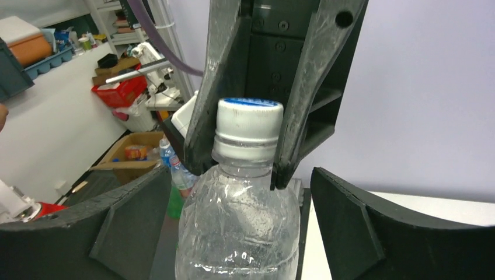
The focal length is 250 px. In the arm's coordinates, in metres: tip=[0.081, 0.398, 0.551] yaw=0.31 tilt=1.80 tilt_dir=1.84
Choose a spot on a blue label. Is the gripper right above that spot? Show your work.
Blue label: pixel (244, 101)
Going straight down, the gripper lands at: (240, 170)
Error right in the image ≈ 0.011 m
Error up in the image ≈ -0.009 m (as if seen from straight overhead; perspective puts the point's pixel above the landing spot)
Image right, in the arm's axes = (cos(yaw), sin(yaw)) = (cos(0.31), sin(0.31)) = (0.952, 0.305)
Image up, in the arm's axes = (-sin(yaw), cos(yaw)) = (-0.305, 0.952)
Move = error right · image right + error up · image up = 0.011 · (0.952, 0.305) + (-0.009) · (-0.305, 0.952) = (0.013, -0.005) m
Goal = tip + move = (0.081, 0.398) + (0.013, -0.005) = (0.094, 0.393) m
Length of the move = √(0.013² + (-0.005)²) = 0.014 m
Lined up (within 0.02 m)? 0.014 < 0.02, so yes
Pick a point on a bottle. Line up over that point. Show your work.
Bottle: pixel (239, 224)
Going straight down, the gripper lands at: (240, 170)
Error right in the image ≈ 0.002 m
Error up in the image ≈ -0.043 m
Image right, in the arm's axes = (cos(yaw), sin(yaw)) = (cos(0.31), sin(0.31)) = (0.952, 0.305)
Image up, in the arm's axes = (-sin(yaw), cos(yaw)) = (-0.305, 0.952)
Move = error right · image right + error up · image up = 0.002 · (0.952, 0.305) + (-0.043) · (-0.305, 0.952) = (0.015, -0.040) m
Goal = tip + move = (0.081, 0.398) + (0.015, -0.040) = (0.096, 0.358) m
Length of the move = √(0.015² + (-0.040)²) = 0.043 m
Lined up to begin with (within 0.02 m)? 0.043 ≥ 0.02, so no
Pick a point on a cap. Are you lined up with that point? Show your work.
Cap: pixel (250, 116)
Going straight down, the gripper lands at: (240, 170)
Error right in the image ≈ 0.014 m
Error up in the image ≈ -0.020 m (as if seen from straight overhead; perspective puts the point's pixel above the landing spot)
Image right, in the arm's axes = (cos(yaw), sin(yaw)) = (cos(0.31), sin(0.31)) = (0.952, 0.305)
Image up, in the arm's axes = (-sin(yaw), cos(yaw)) = (-0.305, 0.952)
Move = error right · image right + error up · image up = 0.014 · (0.952, 0.305) + (-0.020) · (-0.305, 0.952) = (0.019, -0.015) m
Goal = tip + move = (0.081, 0.398) + (0.019, -0.015) = (0.100, 0.383) m
Length of the move = √(0.019² + (-0.015)²) = 0.024 m
Lined up (within 0.02 m)? 0.024 ≥ 0.02, so no
